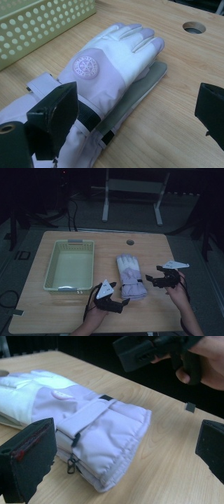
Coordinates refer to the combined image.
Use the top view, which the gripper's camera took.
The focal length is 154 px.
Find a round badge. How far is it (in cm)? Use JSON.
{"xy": [86, 66], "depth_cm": 17.7}
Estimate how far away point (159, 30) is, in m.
0.342
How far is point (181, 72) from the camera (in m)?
0.264
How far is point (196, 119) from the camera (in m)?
0.212
